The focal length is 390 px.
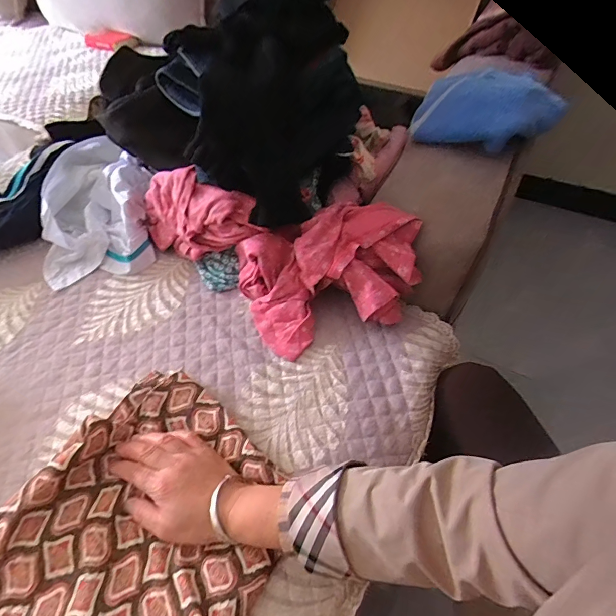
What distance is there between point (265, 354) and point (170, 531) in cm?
23.4

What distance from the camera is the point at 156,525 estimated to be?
38.1cm

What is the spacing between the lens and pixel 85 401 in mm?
499

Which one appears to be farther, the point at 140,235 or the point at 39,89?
the point at 39,89

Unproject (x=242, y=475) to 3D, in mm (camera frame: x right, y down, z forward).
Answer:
(-73, 186, 435)

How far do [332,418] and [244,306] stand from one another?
0.730ft

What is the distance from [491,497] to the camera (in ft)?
0.92

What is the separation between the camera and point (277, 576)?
15.06 inches

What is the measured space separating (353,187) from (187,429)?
45.5cm

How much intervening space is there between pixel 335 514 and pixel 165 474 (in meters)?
0.18

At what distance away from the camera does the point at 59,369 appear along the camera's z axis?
0.53 metres

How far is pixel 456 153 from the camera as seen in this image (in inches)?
23.57

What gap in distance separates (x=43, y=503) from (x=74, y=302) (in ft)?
1.04

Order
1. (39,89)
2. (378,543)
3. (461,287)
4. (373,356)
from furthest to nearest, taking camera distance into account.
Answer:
1. (39,89)
2. (461,287)
3. (373,356)
4. (378,543)

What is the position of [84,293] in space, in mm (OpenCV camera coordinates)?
(-354, -23, 621)

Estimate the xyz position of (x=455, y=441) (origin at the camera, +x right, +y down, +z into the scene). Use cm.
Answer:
(20.0, 18.1, 53.2)

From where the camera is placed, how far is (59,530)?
0.38 m

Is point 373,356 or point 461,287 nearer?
point 373,356

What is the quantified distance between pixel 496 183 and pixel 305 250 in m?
0.35

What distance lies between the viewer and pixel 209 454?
43.6cm

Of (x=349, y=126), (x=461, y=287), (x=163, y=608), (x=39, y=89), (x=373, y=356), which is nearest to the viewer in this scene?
(x=163, y=608)

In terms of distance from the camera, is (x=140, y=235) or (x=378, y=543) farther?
(x=140, y=235)

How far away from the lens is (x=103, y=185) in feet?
2.31
